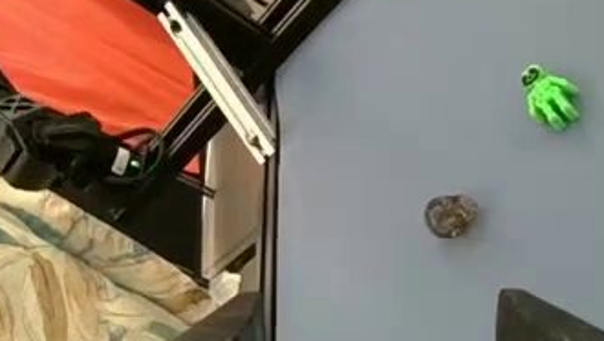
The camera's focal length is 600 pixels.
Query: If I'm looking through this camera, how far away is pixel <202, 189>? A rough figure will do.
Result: 2.7 metres.
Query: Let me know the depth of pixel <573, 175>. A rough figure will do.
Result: 0.2 metres.
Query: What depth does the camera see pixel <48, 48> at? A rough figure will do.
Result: 2.7 metres.
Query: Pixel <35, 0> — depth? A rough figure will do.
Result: 2.8 metres.
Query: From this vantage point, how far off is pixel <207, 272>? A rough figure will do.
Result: 2.3 metres.
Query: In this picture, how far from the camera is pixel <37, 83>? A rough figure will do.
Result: 2.5 metres.
